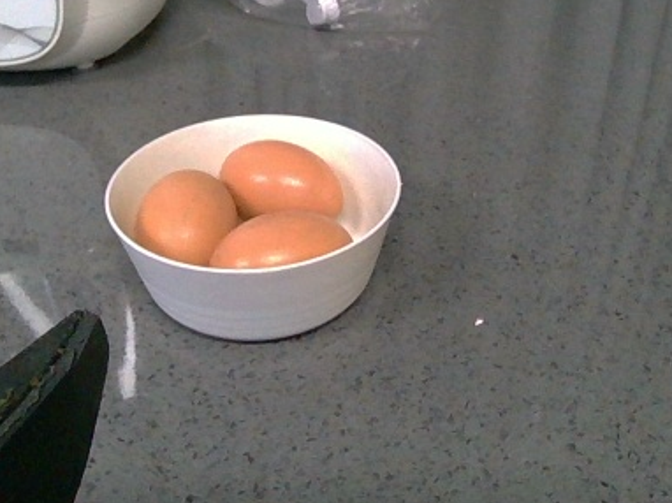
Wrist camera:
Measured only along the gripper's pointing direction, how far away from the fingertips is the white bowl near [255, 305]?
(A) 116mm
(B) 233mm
(A)
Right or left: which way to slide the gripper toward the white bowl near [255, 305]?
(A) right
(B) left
(B)
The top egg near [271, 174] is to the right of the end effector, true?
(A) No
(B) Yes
(A)
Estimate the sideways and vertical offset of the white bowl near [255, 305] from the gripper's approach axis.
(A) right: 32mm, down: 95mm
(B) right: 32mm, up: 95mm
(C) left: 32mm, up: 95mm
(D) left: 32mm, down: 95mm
(D)
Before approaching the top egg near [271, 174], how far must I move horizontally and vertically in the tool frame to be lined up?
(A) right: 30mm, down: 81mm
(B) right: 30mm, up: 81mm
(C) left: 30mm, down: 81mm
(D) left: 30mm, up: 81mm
(C)
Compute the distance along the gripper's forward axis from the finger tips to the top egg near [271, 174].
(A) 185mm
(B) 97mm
(A)
